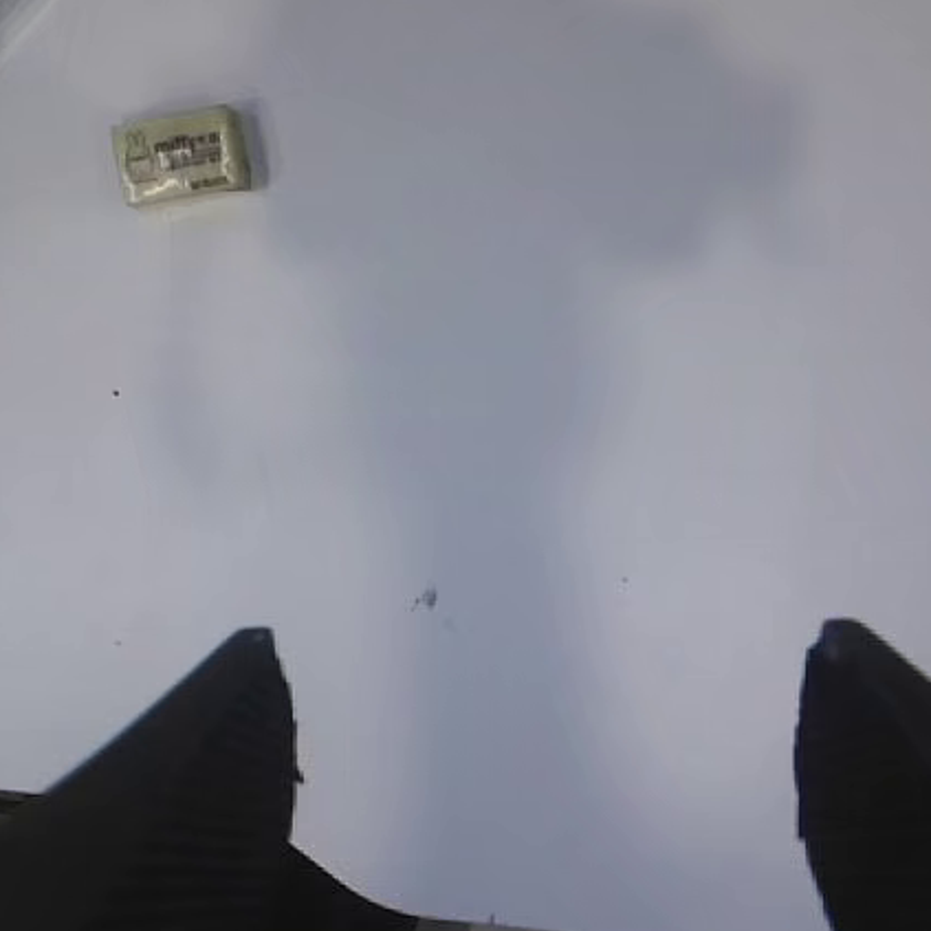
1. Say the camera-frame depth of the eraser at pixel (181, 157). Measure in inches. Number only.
11.4
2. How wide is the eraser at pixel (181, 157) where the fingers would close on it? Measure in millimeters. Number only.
23
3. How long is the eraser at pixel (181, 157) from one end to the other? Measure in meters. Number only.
0.035
